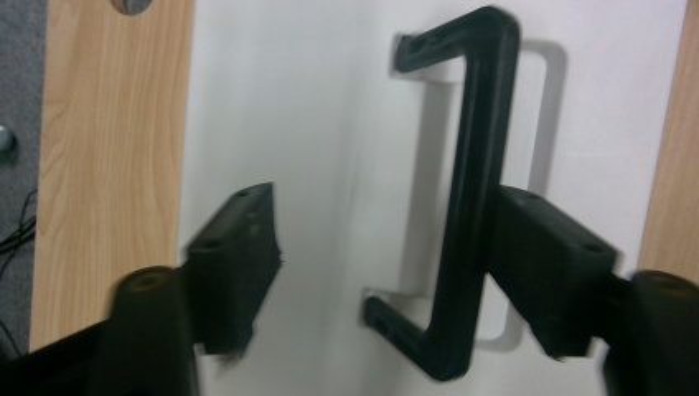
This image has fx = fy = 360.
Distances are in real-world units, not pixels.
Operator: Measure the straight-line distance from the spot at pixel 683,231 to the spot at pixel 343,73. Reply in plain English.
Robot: Straight line: 10.1 in.
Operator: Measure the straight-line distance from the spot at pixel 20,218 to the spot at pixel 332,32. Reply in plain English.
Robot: Straight line: 52.1 in.
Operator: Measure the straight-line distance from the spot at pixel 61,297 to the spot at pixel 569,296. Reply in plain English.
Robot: Straight line: 17.4 in.
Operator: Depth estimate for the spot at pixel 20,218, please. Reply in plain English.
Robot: The depth is 43.2 in.
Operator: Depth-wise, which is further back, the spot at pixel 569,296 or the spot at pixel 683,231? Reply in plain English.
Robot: The spot at pixel 683,231 lies farther out.
